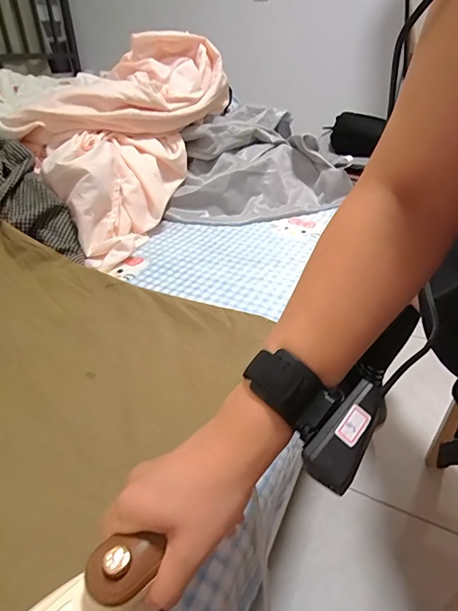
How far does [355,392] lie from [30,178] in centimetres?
67.1

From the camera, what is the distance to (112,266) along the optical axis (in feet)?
2.21

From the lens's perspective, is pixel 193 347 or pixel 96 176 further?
pixel 96 176

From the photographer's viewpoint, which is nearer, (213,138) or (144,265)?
(144,265)

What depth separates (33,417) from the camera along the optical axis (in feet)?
1.33

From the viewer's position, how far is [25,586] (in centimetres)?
29.2

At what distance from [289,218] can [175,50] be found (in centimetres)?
48.8

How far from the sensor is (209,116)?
886mm

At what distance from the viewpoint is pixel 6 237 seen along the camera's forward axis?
0.61 metres

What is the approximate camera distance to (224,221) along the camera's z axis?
81.4 centimetres

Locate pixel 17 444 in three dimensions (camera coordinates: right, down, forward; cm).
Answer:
(-19.8, 13.0, 37.7)

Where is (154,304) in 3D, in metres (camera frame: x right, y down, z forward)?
(-0.109, -0.003, 0.571)

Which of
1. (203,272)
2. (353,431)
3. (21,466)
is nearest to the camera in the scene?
(353,431)

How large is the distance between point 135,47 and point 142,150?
0.28m

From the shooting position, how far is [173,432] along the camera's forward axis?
0.39 meters

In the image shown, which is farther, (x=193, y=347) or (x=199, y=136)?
(x=199, y=136)

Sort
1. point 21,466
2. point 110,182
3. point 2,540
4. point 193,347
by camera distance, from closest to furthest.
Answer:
1. point 2,540
2. point 21,466
3. point 193,347
4. point 110,182

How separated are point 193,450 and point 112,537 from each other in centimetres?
7.2

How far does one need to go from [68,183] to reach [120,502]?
60.1cm

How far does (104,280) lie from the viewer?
23.77 inches

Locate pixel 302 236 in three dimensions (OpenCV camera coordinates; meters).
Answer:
(0.147, -0.140, 0.765)

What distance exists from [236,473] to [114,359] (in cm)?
27.3

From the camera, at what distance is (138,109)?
788mm
